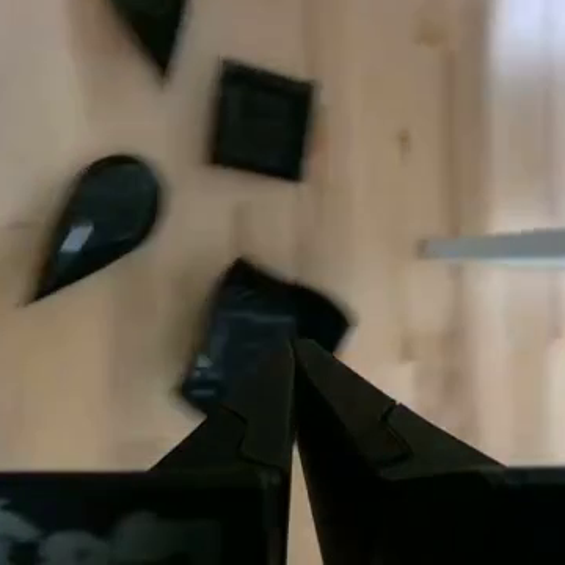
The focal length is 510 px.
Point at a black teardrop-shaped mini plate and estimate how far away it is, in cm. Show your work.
Position in the image: (105, 225)
Edges: (61, 219), (132, 250)
Span in pixels = sqrt((132 - 61)^2 + (250 - 219)^2) = 77 px
True span ≈ 4.0 cm
Depth = focal length * true span / span in pixels = 510 * 4.0 / 77 = 26.5 cm
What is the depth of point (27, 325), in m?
0.270
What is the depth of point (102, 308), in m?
0.284
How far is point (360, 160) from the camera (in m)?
0.343
